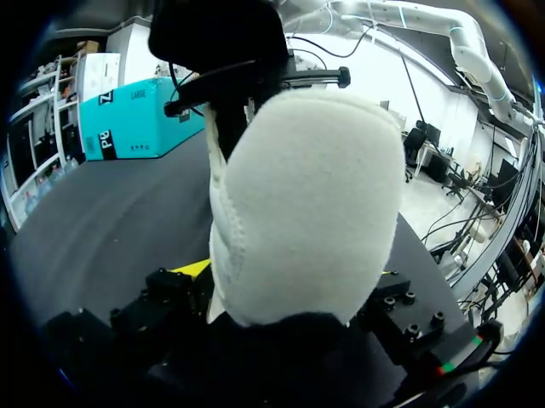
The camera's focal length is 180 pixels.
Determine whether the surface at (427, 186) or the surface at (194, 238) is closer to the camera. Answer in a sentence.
Of the two, the surface at (427, 186) and the surface at (194, 238), the one nearest the camera is the surface at (194, 238).

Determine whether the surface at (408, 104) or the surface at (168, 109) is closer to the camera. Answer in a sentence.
Of the two, the surface at (408, 104) and the surface at (168, 109), the one nearest the camera is the surface at (168, 109).

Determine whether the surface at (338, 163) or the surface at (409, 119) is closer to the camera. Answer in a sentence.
Of the two, the surface at (338, 163) and the surface at (409, 119), the one nearest the camera is the surface at (338, 163).

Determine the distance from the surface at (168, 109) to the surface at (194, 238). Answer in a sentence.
distance from the surface at (168, 109) to the surface at (194, 238) is roughly 4.6 inches

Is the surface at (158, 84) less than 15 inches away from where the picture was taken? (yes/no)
Yes

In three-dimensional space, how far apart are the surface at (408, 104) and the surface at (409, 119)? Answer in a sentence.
The surface at (409, 119) lies at a distance from the surface at (408, 104) of about 12.9 inches.

